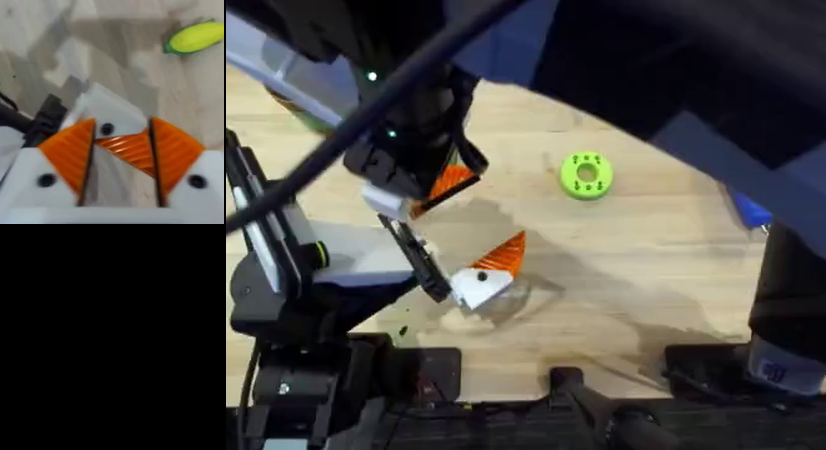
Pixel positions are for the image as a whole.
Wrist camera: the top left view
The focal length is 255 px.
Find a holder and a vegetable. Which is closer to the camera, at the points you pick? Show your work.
Holder: at (102, 111), depth ≈ 19.5 cm
Vegetable: at (196, 36), depth ≈ 33.5 cm
Comparison: 19.5 < 33.5
Closer: holder
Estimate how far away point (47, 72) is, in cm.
36.6
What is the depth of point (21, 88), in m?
0.37
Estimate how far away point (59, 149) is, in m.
0.15
